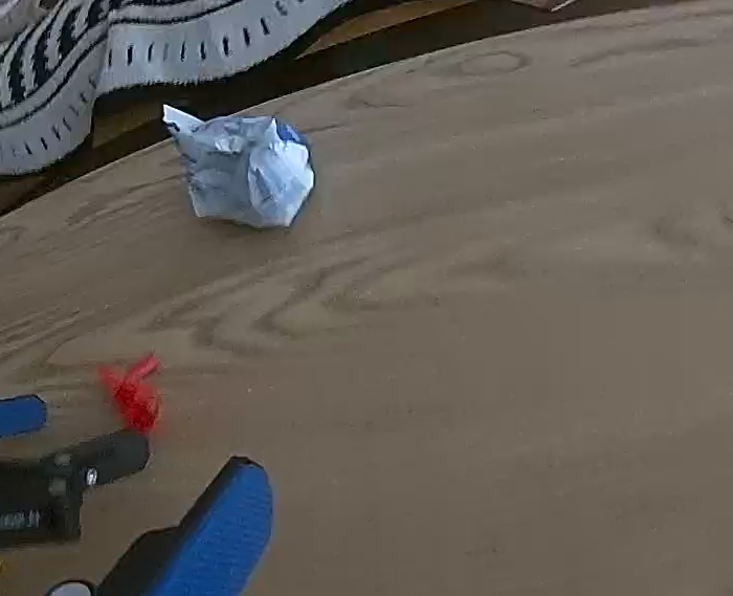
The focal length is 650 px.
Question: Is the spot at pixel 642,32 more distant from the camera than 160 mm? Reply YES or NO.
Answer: YES

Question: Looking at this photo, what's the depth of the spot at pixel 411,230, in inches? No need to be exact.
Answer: 12 in

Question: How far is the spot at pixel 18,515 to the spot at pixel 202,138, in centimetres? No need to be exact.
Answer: 22 cm

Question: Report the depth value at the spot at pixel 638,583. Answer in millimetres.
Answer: 165 mm

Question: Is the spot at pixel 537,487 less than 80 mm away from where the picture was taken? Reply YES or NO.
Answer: NO

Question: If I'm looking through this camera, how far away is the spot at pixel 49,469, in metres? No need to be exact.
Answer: 0.22 m

